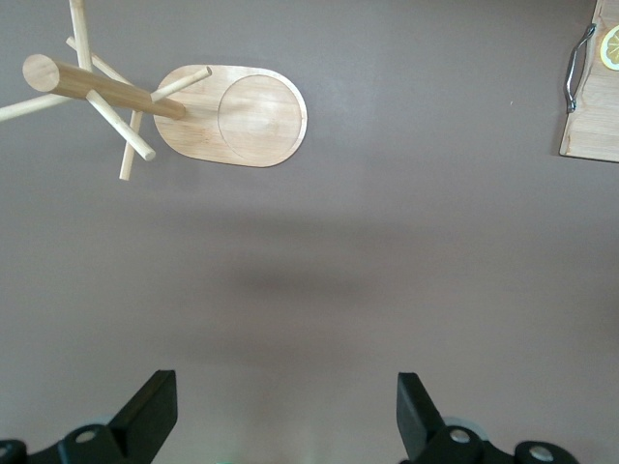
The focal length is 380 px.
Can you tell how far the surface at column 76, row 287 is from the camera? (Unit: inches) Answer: 23.6
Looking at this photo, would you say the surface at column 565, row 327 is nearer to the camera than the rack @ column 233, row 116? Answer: no
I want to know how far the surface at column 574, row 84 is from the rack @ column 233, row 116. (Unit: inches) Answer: 19.1
